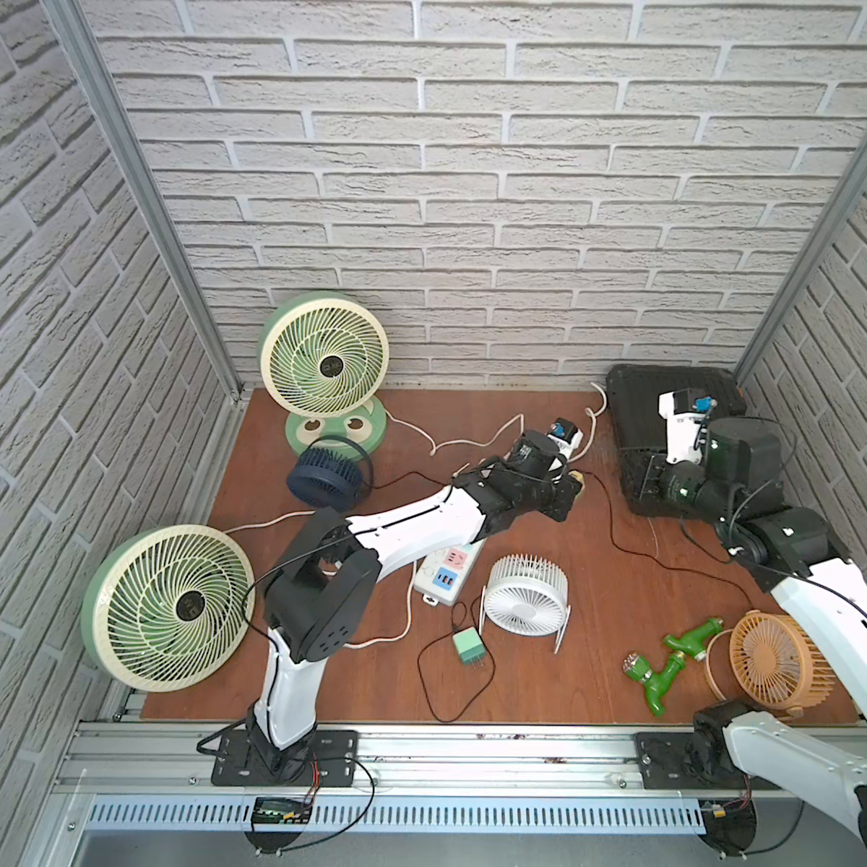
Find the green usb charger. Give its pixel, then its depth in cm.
(469, 639), 85.0 cm
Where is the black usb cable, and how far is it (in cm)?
(452, 634), 84.9 cm
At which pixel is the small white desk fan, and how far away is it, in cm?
(527, 594), 78.7 cm
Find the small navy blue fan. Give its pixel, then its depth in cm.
(319, 479), 92.0 cm
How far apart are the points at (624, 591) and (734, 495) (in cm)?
44.1
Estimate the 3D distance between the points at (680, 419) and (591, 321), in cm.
53.0
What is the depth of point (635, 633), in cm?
87.9
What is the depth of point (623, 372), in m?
1.17
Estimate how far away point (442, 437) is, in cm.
112.8
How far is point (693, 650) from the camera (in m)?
0.84
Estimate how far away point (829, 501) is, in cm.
94.8
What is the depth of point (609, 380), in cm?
117.5
